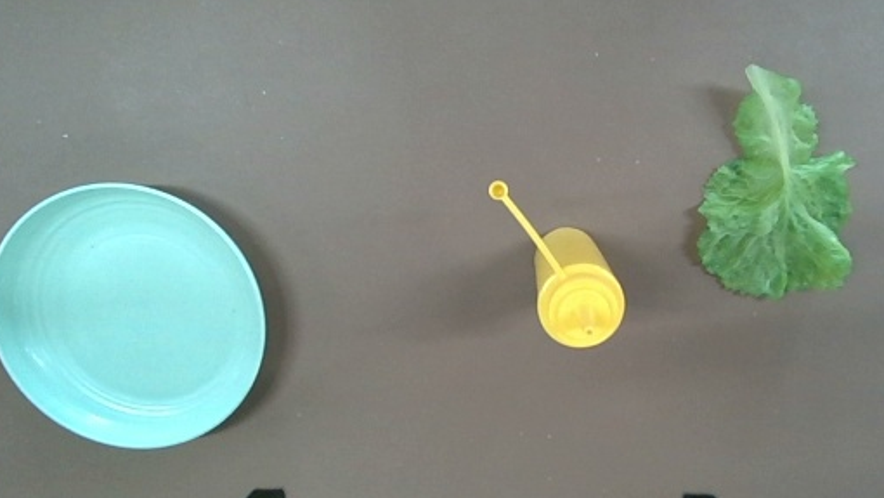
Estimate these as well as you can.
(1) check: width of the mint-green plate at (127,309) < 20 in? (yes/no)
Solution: Yes.
